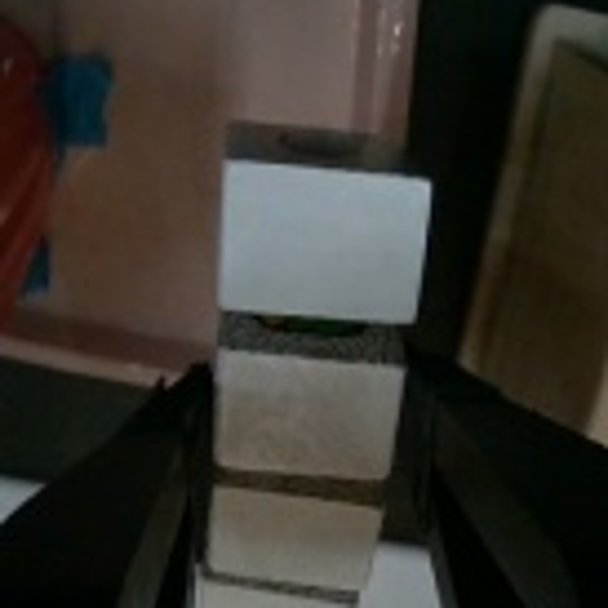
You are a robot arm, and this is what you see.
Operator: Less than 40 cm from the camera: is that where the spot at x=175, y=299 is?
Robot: yes
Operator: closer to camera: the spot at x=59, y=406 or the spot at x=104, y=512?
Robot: the spot at x=104, y=512
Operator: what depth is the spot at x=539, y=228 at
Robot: roughly 23.6 cm
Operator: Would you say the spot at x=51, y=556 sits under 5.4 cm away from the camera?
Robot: no
